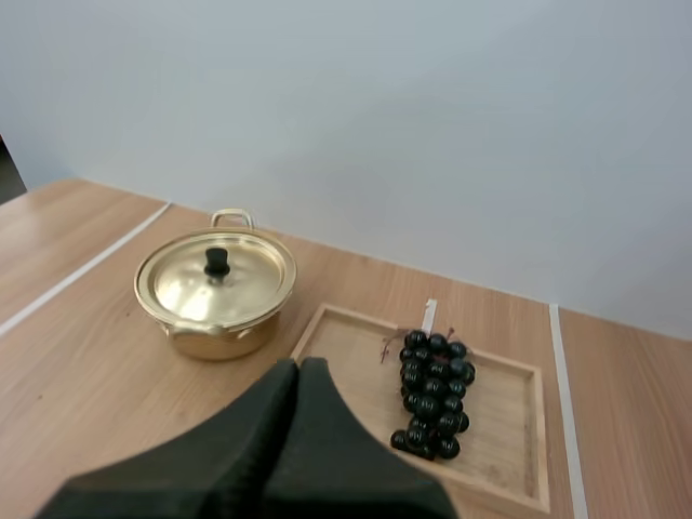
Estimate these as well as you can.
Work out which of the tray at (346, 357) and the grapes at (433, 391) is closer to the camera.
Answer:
The grapes
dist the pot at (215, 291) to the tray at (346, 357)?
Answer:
158 mm
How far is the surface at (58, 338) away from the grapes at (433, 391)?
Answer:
402 mm
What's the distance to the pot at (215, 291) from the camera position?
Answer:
431 mm
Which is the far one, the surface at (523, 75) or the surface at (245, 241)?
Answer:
The surface at (245, 241)
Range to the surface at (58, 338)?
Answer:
454 mm
